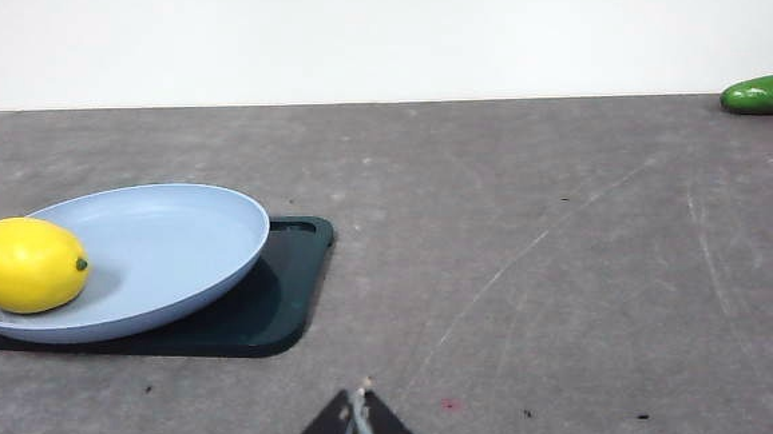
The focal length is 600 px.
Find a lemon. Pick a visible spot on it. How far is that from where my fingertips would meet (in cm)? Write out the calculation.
Where the fingertips would meet: pixel (355, 405), depth: about 13.4 cm
Lemon: pixel (26, 265), depth: about 34.4 cm
Ahead = object depth - fingertip depth = 34.4 - 13.4 = 21.0 cm
Right of the fingertips: about -18.7 cm
Down from the fingertips: about -4.0 cm
Total distance = sqrt(ahead^2 + right^2 + down^2) = sqrt(21.0^2 + (-18.7)^2 + (-4.0)^2) = 28.4 cm
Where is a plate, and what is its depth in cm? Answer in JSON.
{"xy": [167, 247], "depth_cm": 43.3}
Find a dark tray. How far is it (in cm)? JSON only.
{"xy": [260, 318], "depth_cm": 36.4}
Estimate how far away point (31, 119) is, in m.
0.773
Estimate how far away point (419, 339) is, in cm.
34.6
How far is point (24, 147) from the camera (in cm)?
67.9
